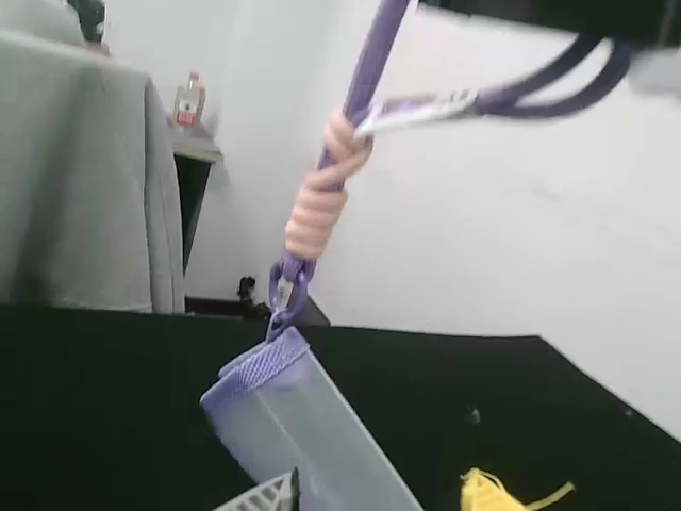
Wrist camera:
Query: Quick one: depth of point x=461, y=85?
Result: The depth is 881 mm.
